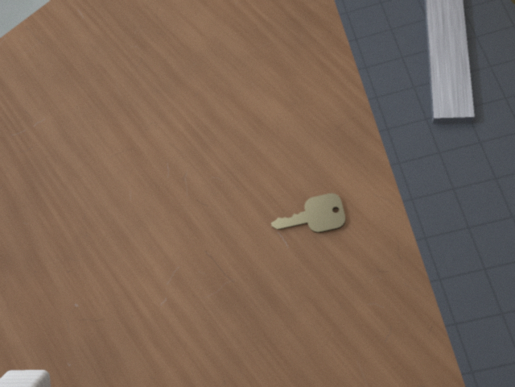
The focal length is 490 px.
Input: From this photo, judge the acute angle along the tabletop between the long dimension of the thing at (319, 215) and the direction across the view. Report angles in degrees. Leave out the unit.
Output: 10
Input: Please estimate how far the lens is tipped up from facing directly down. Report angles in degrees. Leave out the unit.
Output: 24
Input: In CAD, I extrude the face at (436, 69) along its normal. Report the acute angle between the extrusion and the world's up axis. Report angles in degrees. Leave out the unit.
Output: 0
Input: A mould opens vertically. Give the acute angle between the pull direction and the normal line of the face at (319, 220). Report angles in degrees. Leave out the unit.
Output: 0
